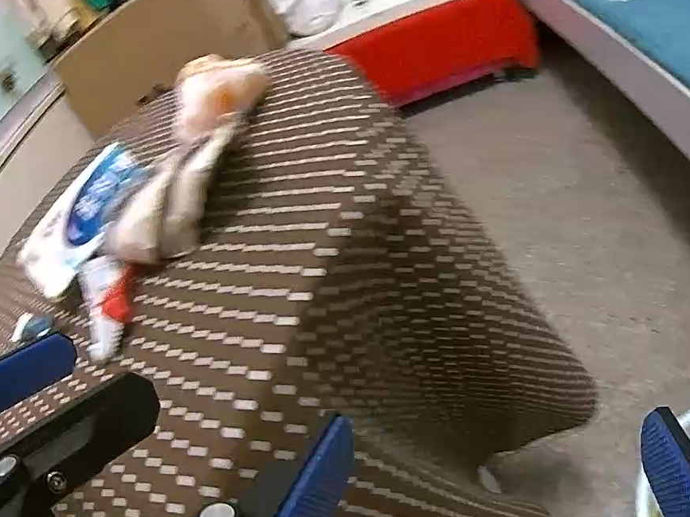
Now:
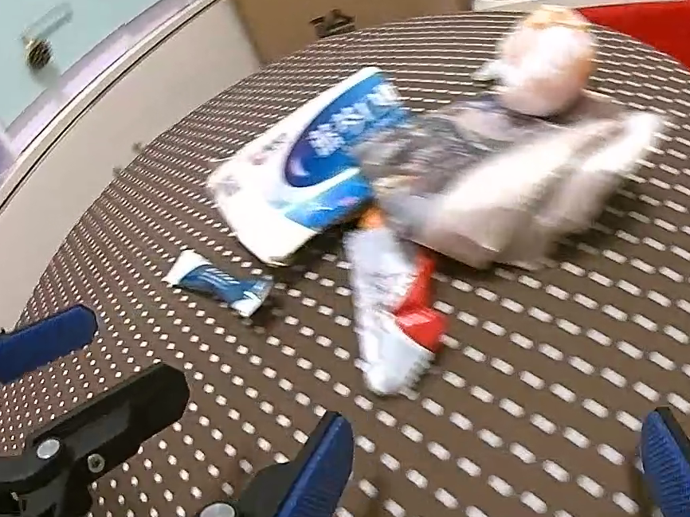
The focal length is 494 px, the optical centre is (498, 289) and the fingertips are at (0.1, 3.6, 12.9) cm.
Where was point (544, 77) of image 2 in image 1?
[193, 115]
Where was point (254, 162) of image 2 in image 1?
[44, 236]
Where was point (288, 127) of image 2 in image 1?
[63, 203]
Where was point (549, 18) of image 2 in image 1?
[193, 69]
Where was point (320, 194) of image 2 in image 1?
[92, 248]
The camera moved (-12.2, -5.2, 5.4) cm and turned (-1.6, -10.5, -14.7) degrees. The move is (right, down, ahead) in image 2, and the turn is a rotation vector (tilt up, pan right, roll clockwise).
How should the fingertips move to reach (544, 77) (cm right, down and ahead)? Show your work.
In image 1: (193, 115)
Lens distortion: too large to triangulate
Estimated depth ≈ 20.7 cm
Right of the camera ≈ 2.1 cm
Down from the camera ≈ -9.6 cm
Offset = (right, down, depth) - fingertips = (2.1, -9.6, 20.7) - (0.1, 3.6, 12.9) = (2.0, -13.2, 7.8) cm
Is that point where the fingertips would close? no
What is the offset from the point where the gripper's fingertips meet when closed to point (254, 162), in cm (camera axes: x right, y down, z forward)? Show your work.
In image 1: (44, 236)
Lens distortion: too large to triangulate
Estimated depth ≈ 22.7 cm
Right of the camera ≈ -12.6 cm
Down from the camera ≈ -6.6 cm
Offset = (right, down, depth) - fingertips = (-12.6, -6.6, 22.7) - (0.1, 3.6, 12.9) = (-12.7, -10.2, 9.8) cm
Is that point where the fingertips would close? no
